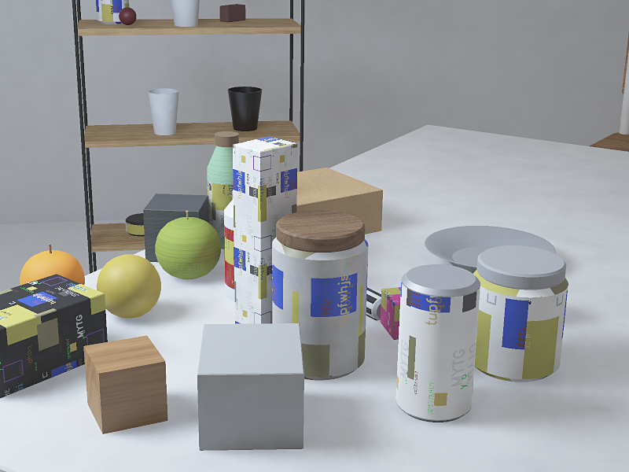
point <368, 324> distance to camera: 103.9 cm
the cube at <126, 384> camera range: 81.7 cm
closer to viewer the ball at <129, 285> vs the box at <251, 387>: The box
